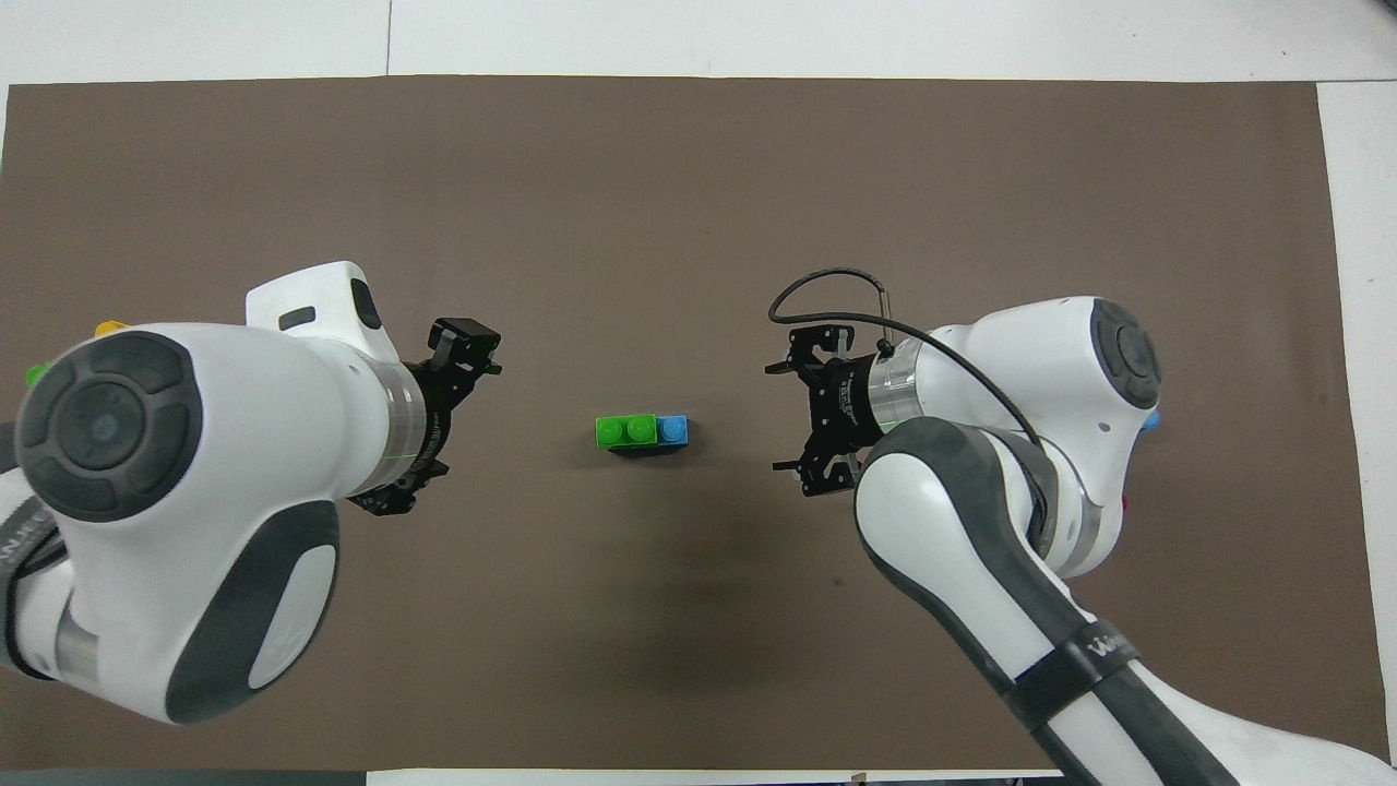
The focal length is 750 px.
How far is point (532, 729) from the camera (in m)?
0.816
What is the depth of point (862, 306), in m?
0.873
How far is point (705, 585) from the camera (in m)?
0.837
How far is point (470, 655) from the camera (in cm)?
82.4
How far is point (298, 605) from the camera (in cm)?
33.8
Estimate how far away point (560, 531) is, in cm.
84.2
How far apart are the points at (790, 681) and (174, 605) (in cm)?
65.2
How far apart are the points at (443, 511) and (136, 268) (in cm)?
46.9
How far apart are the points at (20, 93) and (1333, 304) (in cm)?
159.5
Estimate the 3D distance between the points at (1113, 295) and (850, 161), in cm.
34.6
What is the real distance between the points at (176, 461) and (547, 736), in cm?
65.2
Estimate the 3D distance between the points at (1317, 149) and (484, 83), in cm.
99.4
